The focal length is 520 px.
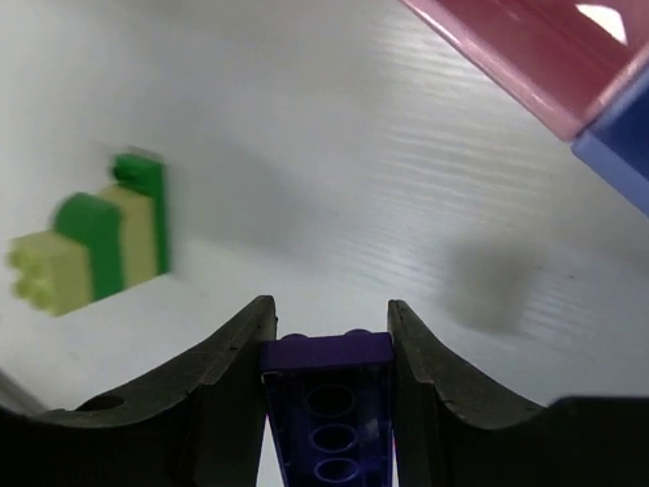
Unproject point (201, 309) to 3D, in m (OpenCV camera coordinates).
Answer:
(-0.068, 0.036, 0.290)

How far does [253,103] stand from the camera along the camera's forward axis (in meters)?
0.224

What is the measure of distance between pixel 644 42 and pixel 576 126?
7.4 cm

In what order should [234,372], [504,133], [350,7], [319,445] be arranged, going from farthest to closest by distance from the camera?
[350,7], [504,133], [319,445], [234,372]

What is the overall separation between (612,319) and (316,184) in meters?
0.121

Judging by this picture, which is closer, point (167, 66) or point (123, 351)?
point (167, 66)

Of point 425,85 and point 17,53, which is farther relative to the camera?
point 17,53

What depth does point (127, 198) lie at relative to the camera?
10.56 inches

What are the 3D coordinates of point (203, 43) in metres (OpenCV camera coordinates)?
(-0.054, -0.089, 0.231)

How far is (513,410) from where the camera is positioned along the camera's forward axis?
2.75 inches

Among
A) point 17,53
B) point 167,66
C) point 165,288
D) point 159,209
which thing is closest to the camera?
point 167,66

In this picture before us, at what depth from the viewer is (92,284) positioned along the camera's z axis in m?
0.258

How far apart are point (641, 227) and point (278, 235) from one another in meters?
0.146

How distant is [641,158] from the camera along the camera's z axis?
88mm

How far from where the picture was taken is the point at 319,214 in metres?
0.219

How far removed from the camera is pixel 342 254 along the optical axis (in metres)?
0.218

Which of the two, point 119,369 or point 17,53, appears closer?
point 17,53

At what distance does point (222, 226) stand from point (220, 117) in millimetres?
53

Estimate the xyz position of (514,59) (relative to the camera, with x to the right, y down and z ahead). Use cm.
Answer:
(3.3, -3.2, 8.9)

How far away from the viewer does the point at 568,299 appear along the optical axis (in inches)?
6.52

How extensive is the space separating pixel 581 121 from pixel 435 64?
0.097 m

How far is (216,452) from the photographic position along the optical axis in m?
0.085

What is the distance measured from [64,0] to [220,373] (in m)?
0.276
